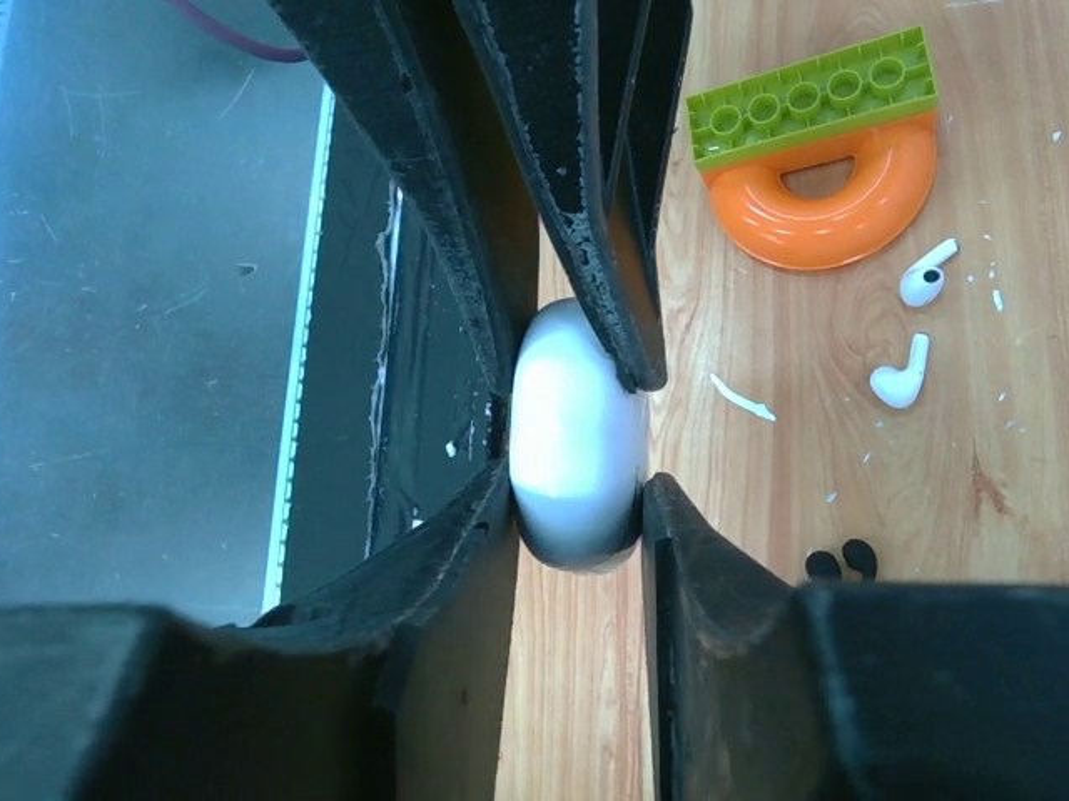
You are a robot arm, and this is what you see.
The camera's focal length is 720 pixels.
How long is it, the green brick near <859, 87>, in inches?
3.7 inches
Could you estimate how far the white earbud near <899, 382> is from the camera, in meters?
0.275 meters
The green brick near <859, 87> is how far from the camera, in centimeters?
27.9 centimeters
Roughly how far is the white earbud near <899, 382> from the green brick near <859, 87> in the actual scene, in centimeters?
11.6 centimeters
